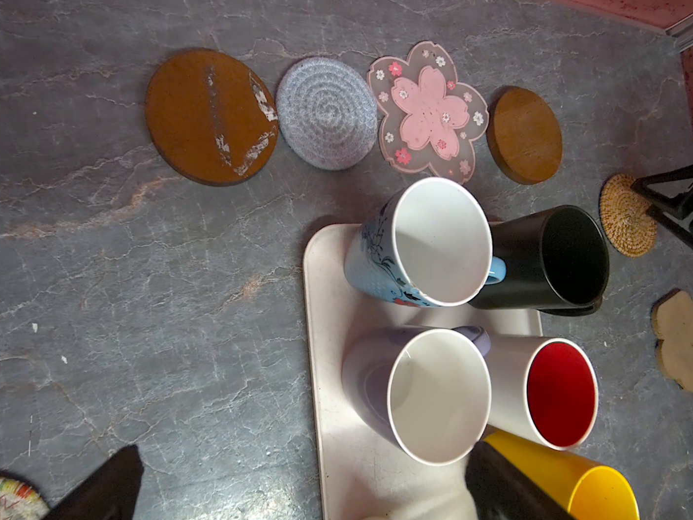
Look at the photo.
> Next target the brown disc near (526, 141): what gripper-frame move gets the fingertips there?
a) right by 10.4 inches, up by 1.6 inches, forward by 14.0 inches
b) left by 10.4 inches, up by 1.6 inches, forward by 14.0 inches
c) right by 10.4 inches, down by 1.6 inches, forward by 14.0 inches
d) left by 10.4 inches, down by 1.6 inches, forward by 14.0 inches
a
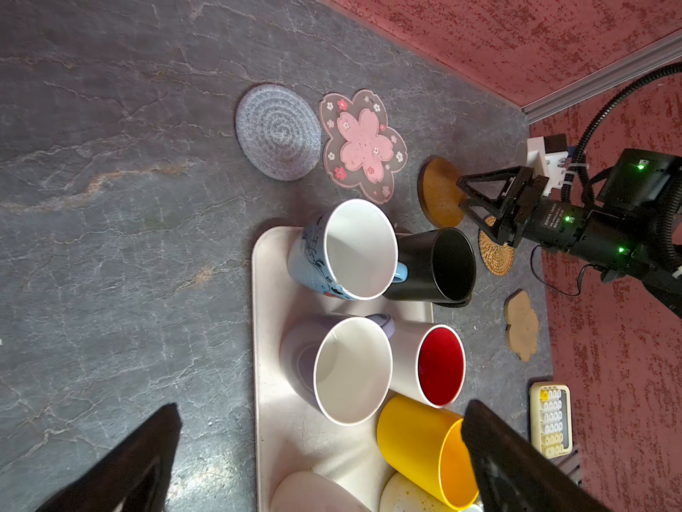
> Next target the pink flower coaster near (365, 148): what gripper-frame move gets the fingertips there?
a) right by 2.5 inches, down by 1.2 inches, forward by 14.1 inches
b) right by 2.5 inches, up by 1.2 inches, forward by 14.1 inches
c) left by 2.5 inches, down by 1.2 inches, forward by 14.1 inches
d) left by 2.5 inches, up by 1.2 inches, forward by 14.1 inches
b
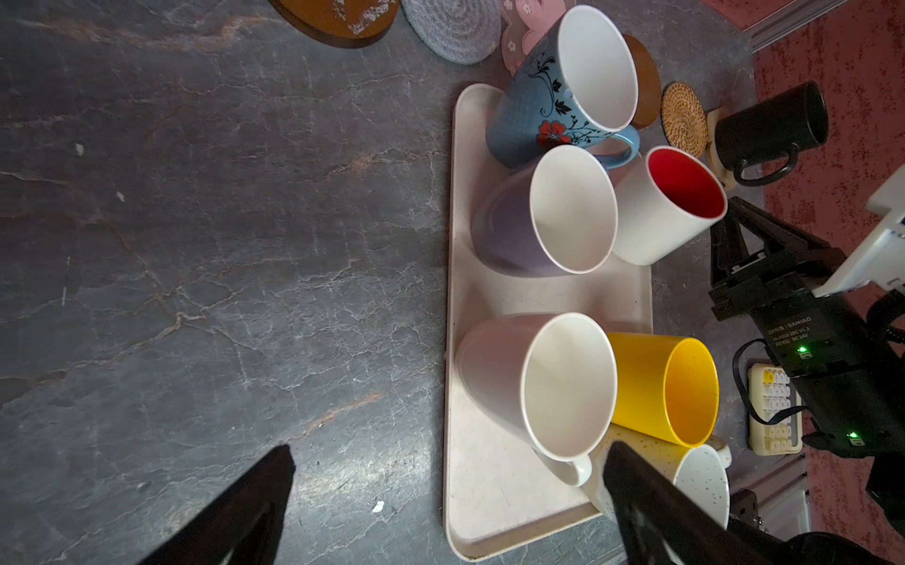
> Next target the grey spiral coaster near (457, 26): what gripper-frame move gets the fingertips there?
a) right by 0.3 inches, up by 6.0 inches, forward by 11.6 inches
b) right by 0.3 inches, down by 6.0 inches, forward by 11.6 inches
a
